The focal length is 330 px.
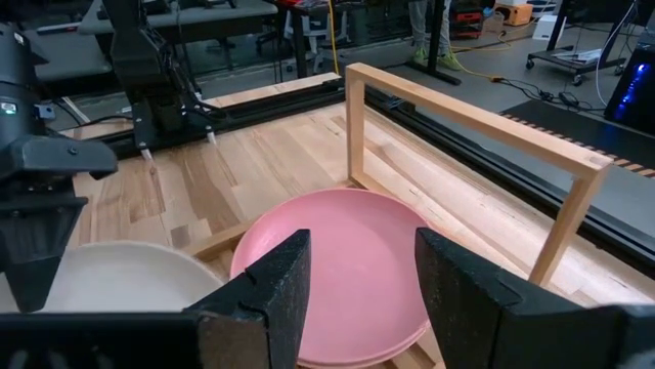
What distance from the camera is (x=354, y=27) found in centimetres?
357.5

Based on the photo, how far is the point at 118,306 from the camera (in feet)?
0.890

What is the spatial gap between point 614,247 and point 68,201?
0.495 metres

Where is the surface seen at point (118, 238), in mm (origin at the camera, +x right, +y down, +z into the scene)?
(-260, 64, 398)

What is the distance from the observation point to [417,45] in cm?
350.5

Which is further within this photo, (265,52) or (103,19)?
(265,52)

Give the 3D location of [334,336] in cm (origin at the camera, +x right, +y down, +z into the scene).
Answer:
(-0.1, 12.2, 26.8)

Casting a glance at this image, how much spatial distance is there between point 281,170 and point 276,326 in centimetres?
45.0

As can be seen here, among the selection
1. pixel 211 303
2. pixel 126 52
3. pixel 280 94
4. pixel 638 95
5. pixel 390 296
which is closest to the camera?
pixel 211 303

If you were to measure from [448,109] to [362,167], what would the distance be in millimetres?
240

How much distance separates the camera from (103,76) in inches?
30.20

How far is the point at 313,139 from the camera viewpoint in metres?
0.579

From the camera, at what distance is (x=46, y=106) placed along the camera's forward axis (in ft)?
0.835

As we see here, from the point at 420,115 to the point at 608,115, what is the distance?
279.9 cm

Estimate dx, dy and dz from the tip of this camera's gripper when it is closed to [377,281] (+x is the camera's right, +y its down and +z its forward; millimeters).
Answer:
(29, 71, 204)

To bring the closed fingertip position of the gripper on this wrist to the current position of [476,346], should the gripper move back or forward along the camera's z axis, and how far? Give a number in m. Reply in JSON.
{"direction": "back", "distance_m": 0.040}

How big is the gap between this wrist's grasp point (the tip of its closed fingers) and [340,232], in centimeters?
25.4

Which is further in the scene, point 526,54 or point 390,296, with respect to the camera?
point 526,54

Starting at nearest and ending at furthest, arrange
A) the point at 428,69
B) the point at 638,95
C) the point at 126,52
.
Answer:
the point at 126,52 < the point at 638,95 < the point at 428,69

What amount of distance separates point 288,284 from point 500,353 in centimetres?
4.4

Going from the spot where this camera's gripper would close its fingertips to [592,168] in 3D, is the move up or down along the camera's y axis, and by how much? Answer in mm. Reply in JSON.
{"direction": "up", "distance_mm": 28}

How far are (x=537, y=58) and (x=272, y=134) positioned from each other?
392.4 centimetres

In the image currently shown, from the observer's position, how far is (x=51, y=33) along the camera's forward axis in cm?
102.0

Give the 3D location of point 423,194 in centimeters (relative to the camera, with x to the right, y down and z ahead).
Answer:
(11.7, 1.2, 44.7)

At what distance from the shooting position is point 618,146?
2185mm

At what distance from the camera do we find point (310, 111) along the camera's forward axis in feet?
2.217
